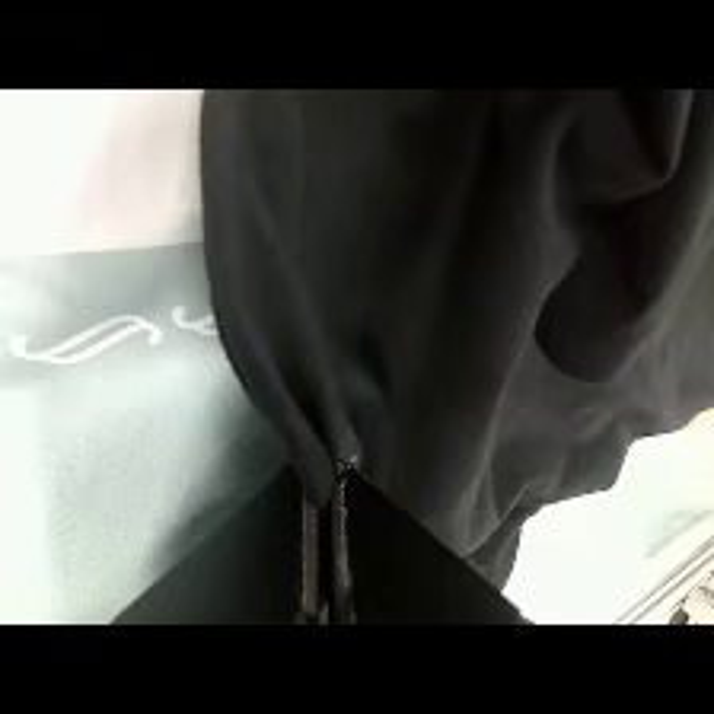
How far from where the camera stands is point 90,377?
16.1 cm

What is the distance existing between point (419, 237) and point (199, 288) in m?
0.063

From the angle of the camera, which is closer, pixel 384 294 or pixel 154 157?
pixel 154 157

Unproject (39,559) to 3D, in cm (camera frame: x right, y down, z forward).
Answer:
(-6.6, 4.3, 17.3)

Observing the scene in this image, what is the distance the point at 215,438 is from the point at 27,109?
0.091 m

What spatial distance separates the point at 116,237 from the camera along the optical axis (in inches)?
5.93

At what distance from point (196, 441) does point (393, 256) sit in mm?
69

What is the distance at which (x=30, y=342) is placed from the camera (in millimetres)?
149

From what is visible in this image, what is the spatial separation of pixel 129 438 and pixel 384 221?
0.082m

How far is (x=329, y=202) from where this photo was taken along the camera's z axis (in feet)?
0.591

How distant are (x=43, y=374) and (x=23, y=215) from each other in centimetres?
3.3

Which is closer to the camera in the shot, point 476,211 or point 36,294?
point 36,294

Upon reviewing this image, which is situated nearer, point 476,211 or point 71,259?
point 71,259

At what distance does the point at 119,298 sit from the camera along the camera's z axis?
15.7cm

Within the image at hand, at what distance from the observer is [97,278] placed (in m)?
0.152

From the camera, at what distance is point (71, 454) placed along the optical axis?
0.546 ft

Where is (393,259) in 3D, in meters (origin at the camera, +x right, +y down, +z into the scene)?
(0.016, -0.029, 0.200)

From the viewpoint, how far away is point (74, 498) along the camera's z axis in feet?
0.565

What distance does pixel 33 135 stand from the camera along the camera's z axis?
13.2 centimetres

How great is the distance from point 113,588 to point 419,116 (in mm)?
138

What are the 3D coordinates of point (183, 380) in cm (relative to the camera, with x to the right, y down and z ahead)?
(-3.5, 0.3, 17.8)
